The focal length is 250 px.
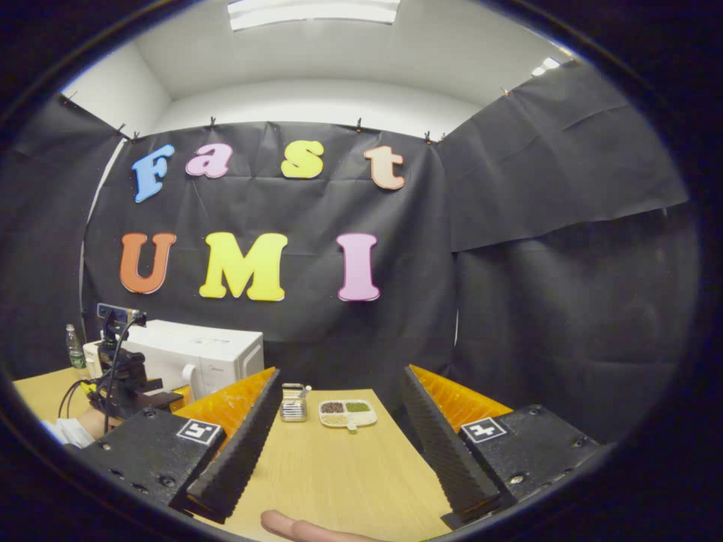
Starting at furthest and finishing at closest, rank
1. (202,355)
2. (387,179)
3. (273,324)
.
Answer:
1. (387,179)
2. (273,324)
3. (202,355)

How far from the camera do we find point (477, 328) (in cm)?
84.1

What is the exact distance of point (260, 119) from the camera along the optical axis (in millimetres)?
1036

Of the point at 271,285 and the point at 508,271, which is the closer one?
the point at 508,271

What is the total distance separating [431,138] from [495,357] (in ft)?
4.292

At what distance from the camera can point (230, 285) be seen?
2.834 feet

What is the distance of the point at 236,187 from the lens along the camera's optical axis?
92.0 cm

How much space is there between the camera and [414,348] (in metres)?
0.951

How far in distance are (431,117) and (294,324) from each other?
1.855 metres

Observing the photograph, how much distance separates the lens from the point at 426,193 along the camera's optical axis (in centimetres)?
106.6

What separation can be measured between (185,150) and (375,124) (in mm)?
1050

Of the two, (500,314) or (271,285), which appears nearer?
(500,314)

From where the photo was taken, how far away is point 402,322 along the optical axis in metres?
0.972

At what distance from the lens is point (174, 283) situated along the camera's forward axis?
0.783m

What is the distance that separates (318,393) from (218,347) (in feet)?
1.443

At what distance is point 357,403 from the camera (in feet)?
2.119

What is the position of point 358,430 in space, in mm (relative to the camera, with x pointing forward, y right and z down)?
(492, 6, 468)

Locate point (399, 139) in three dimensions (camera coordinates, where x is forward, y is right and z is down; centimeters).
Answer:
(111.7, 22.9, -80.8)

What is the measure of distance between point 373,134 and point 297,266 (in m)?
0.905

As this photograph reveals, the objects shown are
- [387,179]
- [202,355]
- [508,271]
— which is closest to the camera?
[202,355]

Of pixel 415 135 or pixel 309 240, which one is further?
pixel 415 135

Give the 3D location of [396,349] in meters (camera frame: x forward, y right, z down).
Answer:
(0.950, 0.153, 0.371)

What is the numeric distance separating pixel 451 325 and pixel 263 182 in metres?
1.102
